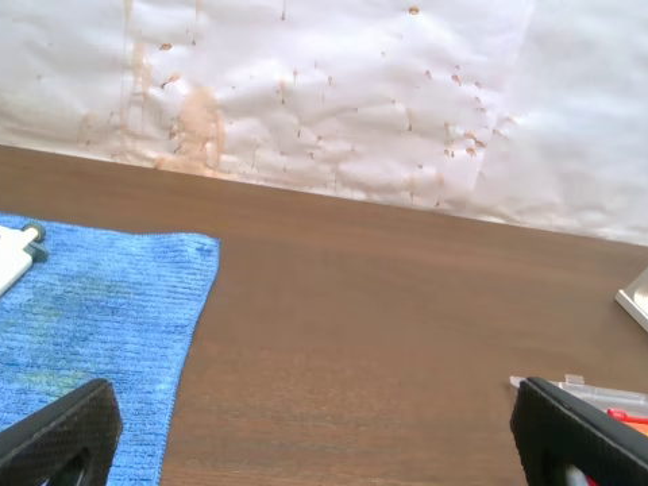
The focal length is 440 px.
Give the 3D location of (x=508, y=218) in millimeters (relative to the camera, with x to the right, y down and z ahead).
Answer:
(272, -37, 659)

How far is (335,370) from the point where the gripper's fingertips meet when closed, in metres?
0.248

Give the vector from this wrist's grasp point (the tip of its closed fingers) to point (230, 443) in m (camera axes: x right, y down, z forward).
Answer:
(-0.054, 0.087, 0.169)

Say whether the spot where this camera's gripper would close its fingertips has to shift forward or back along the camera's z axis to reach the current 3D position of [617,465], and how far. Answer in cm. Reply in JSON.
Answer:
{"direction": "back", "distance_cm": 3.2}

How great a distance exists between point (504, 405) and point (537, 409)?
11.40 inches

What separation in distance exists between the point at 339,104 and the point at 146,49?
0.250m

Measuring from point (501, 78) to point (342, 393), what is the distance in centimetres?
46.0

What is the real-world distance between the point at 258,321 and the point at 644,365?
14.36 inches

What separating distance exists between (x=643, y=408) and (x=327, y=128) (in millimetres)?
443

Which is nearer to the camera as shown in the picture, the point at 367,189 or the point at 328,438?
the point at 328,438

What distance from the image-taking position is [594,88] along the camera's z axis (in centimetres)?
58.2

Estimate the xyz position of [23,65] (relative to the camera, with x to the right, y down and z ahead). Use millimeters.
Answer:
(-377, -223, 529)

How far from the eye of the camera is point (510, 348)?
402 millimetres

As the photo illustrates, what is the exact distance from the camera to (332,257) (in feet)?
1.579

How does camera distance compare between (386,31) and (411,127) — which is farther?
(411,127)

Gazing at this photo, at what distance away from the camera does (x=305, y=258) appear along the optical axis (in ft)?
1.534

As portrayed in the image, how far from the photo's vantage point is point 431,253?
0.532m

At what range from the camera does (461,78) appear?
0.566 metres

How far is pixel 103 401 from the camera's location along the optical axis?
0.092 m

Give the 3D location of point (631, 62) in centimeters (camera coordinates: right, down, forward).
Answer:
(39.1, -23.0, 57.1)

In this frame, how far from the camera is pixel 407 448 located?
289 mm

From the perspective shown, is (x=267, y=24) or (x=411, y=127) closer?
(x=267, y=24)

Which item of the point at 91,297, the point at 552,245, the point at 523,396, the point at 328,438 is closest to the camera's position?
the point at 523,396

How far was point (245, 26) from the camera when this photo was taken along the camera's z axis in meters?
0.525

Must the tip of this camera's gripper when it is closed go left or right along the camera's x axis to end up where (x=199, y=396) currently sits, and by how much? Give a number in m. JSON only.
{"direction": "left", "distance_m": 0.080}

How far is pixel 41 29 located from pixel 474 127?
56.0 centimetres

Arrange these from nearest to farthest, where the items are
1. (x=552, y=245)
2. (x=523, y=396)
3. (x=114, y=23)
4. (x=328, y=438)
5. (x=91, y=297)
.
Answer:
(x=523, y=396) → (x=328, y=438) → (x=91, y=297) → (x=114, y=23) → (x=552, y=245)
